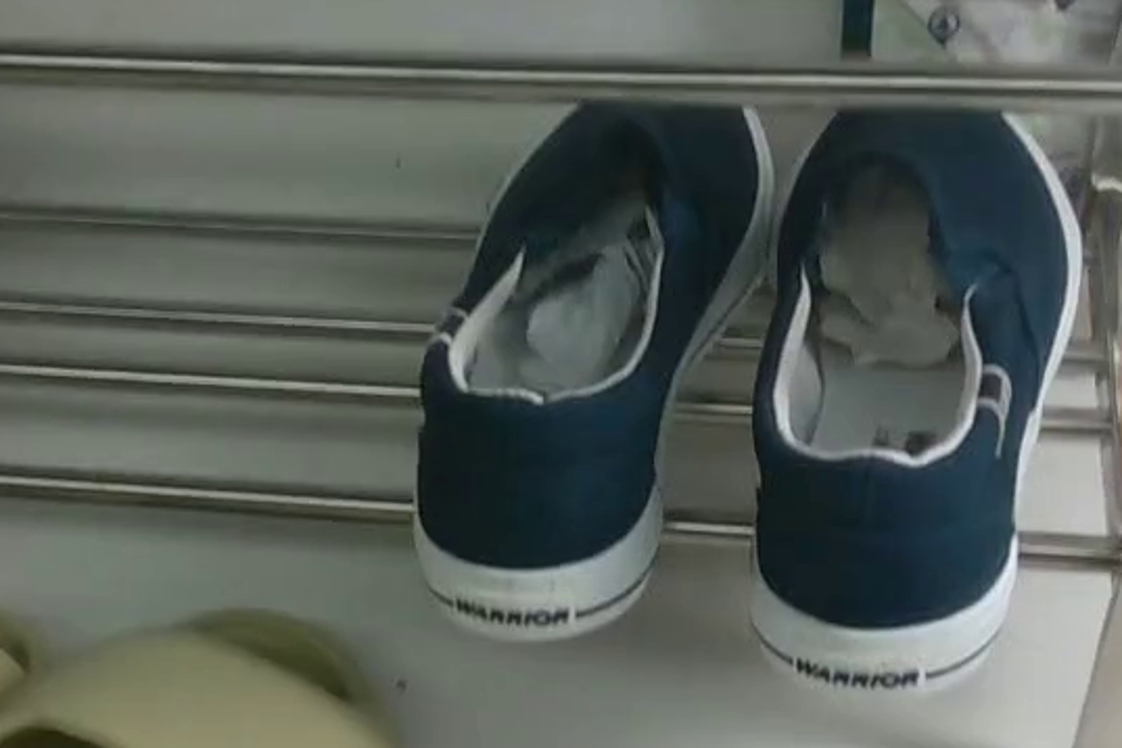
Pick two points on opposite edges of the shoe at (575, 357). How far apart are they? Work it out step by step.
Real size ≈ 6.7 cm
Edges: (450, 311), (673, 394)
Size in pixels = √((673 − 450)² + (394 − 311)²) = 238 px
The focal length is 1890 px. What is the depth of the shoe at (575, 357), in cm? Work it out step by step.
Distance from the camera = focal length × real size / size in pixels = 1890 × 6.7 / 238 = 53.2 cm
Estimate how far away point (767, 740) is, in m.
0.60
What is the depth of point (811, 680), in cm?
49.8
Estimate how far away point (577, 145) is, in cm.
59.7
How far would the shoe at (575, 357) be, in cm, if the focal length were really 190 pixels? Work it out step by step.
Distance from the camera = focal length × real size / size in pixels = 190 × 6.7 / 238 = 5.3 cm
